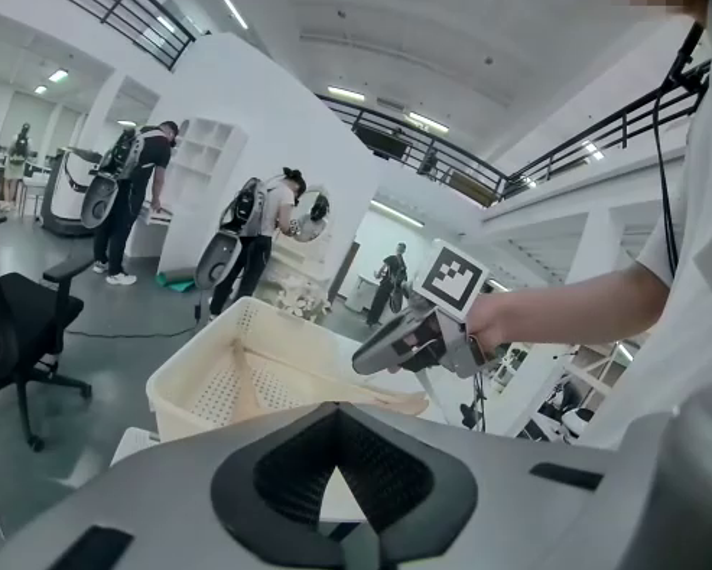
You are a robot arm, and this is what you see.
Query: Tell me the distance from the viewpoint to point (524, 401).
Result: Close to 1.31 metres.
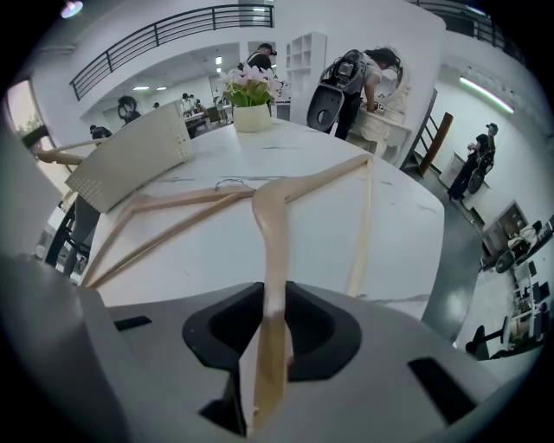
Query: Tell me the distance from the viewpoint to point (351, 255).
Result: Close to 0.13 metres.
